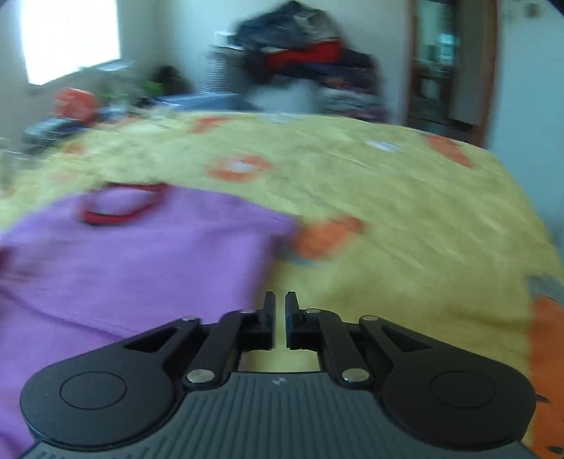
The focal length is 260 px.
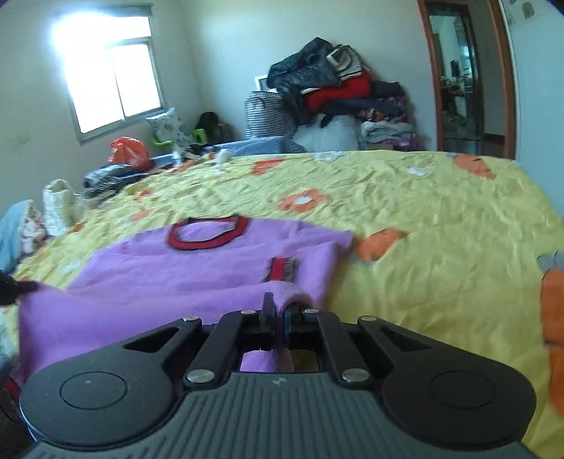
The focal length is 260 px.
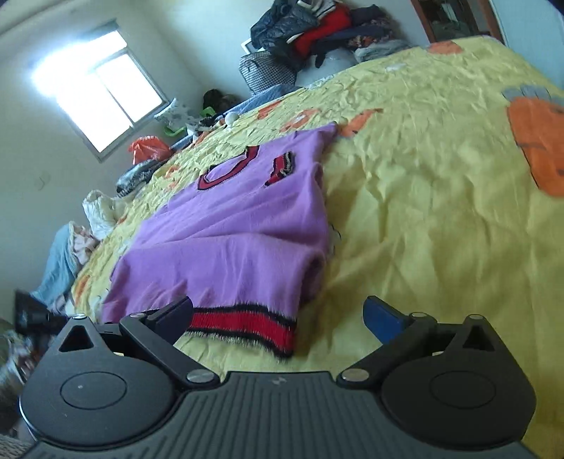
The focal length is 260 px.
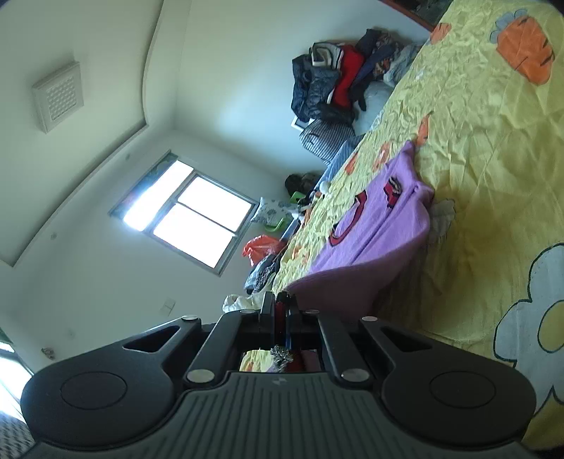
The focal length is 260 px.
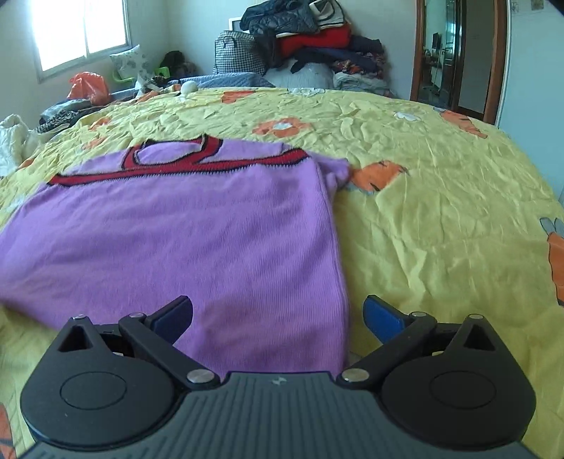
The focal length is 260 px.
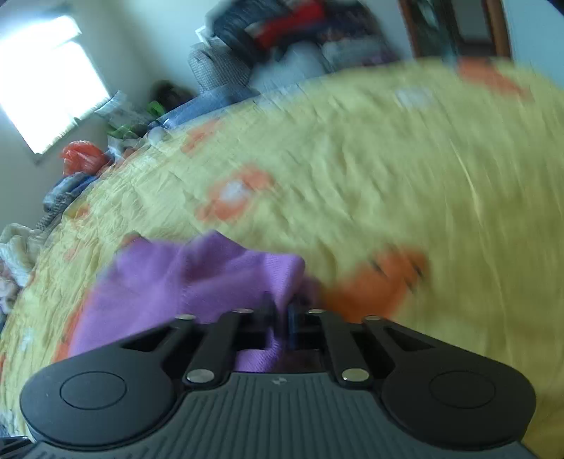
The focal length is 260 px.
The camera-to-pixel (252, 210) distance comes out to 26 centimeters.
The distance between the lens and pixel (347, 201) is 21 centimeters.
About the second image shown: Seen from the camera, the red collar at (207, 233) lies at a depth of 44 centimeters.
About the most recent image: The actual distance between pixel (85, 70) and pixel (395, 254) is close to 301 centimeters.
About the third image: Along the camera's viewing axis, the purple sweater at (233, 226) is 30 centimeters out.
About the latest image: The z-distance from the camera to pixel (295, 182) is 26 centimeters.
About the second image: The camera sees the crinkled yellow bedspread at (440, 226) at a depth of 32 centimeters.
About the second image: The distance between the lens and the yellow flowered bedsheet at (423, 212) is 36 centimeters.
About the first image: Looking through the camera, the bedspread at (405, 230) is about 25 centimeters away.
